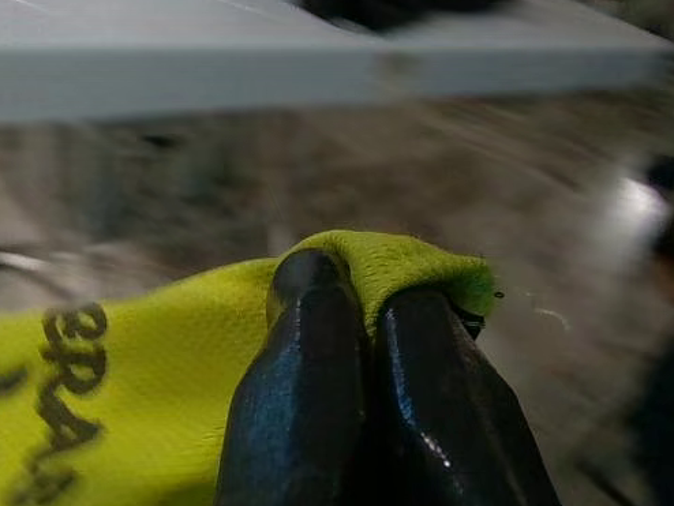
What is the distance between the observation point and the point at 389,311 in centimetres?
7.3

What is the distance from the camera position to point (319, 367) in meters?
0.06

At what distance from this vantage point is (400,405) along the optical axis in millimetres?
62

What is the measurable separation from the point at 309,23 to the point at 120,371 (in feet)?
1.20

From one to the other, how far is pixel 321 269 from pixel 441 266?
0.02 meters

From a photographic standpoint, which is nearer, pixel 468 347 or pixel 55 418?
pixel 468 347

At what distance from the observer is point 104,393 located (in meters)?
0.11

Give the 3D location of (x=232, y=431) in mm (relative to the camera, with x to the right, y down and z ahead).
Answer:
(-12, 20, 62)

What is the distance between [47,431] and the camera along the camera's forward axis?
0.12m

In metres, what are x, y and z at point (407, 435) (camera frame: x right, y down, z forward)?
(0.007, 0.020, 0.060)

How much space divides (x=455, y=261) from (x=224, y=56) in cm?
30.5

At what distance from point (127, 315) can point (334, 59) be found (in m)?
0.30

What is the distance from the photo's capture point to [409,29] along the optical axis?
43.0 centimetres

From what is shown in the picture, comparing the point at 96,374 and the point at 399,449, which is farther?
the point at 96,374

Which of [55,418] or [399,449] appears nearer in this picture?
[399,449]

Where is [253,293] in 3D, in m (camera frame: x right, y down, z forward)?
(-0.016, 0.008, 0.103)

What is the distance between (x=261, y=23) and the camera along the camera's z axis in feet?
1.31

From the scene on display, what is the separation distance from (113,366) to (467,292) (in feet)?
0.24

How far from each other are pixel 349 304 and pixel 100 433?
66 millimetres

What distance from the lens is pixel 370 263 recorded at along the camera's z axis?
8.3 centimetres

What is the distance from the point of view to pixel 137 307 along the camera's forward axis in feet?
0.38
